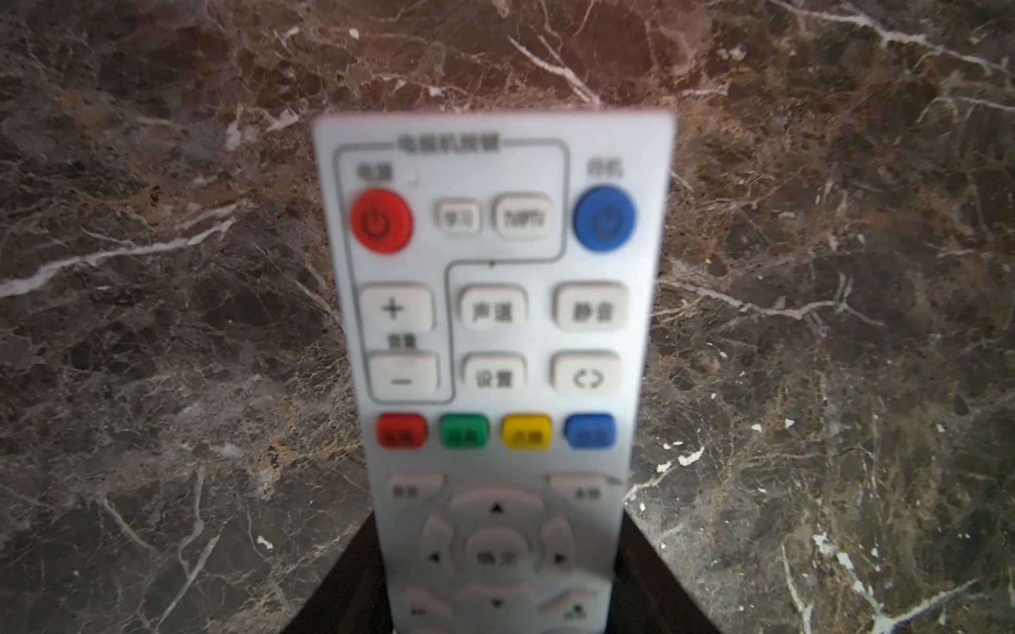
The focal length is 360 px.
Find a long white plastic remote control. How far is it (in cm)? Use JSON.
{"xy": [495, 218], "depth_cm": 4.9}
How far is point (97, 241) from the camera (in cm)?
19.2
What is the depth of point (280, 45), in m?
0.223
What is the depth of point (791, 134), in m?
0.295
